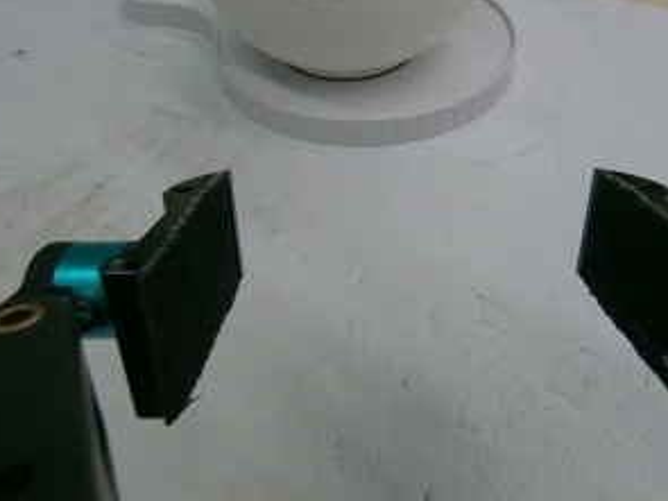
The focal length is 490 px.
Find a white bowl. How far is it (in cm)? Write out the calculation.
Pixel: (345, 30)
Edge pixels: (223, 18), (456, 18)
Size in the image = 456 - 223 = 233 px
Physical size ≈ 10.3 cm
Depth = focal length * physical size / size in the image = 490 * 10.3 / 233 = 21.7 cm
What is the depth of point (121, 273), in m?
0.070
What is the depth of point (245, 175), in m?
0.219
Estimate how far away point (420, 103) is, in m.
0.232
